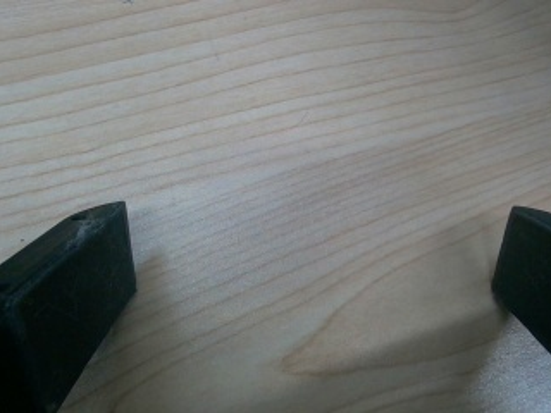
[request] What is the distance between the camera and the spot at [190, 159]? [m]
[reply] 0.114
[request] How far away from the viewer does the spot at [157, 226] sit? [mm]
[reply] 105
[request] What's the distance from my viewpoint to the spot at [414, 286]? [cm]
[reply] 9.7
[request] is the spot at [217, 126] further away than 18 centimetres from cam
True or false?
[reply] False
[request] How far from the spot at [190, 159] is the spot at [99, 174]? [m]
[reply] 0.027
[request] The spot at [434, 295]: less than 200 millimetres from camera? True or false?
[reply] True
